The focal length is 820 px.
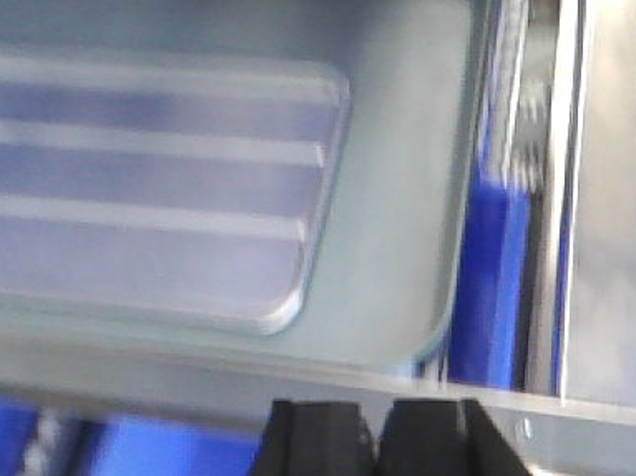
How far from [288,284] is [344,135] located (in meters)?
0.08

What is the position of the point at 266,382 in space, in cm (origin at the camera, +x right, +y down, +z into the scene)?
(-2.0, 5.7, 32.3)

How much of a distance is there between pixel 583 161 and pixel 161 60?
22.4cm

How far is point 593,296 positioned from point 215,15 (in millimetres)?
253

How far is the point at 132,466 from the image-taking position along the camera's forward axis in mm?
789

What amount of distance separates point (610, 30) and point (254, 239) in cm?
19.5

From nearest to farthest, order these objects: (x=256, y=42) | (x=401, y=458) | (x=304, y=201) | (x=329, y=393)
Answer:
(x=401, y=458) < (x=329, y=393) < (x=304, y=201) < (x=256, y=42)

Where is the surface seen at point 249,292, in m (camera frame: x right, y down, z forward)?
(-0.029, 0.023, 0.348)

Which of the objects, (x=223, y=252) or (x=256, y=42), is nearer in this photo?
(x=223, y=252)

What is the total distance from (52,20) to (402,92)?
209 millimetres

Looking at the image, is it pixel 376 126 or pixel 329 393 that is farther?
pixel 376 126

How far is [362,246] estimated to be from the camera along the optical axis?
351 millimetres

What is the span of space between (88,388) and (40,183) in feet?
0.38

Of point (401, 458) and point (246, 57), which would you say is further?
point (246, 57)

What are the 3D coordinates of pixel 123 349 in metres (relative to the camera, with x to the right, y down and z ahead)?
(-0.079, 0.045, 0.341)

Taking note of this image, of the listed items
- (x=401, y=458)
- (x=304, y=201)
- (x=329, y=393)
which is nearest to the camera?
(x=401, y=458)

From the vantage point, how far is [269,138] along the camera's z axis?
395 millimetres

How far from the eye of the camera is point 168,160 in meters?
0.40

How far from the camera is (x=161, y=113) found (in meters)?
0.42

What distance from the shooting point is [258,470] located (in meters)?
0.10

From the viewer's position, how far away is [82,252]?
1.235 ft

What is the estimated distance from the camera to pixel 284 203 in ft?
1.22

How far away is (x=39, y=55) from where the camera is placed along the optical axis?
45.6 centimetres
